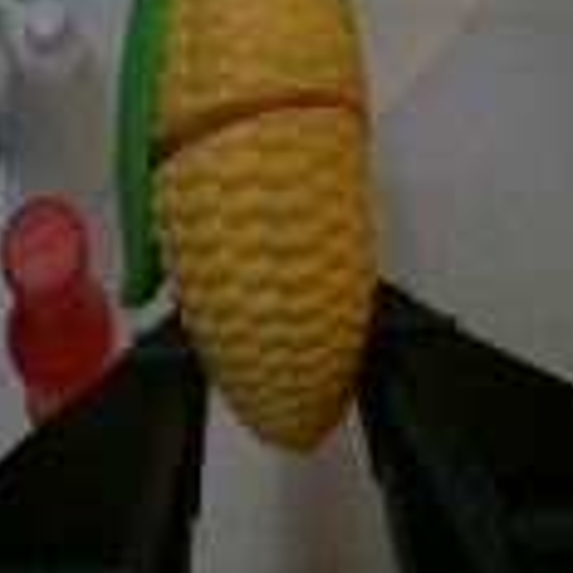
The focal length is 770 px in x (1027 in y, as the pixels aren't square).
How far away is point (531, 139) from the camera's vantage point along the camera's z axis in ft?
0.802

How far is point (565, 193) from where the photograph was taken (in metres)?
0.240

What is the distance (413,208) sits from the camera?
23.2cm

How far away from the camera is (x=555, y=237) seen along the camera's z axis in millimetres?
234

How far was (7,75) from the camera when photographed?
0.603 feet

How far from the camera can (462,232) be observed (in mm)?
231

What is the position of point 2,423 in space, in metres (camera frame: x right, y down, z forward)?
(-0.072, 0.026, 0.196)

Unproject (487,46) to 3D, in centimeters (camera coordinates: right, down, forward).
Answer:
(6.7, -6.1, 25.5)

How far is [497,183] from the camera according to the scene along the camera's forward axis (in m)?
0.238

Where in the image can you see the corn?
(262, 178)

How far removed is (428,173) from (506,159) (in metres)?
0.026

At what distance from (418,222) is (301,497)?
7.2 centimetres

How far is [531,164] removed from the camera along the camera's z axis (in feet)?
0.793
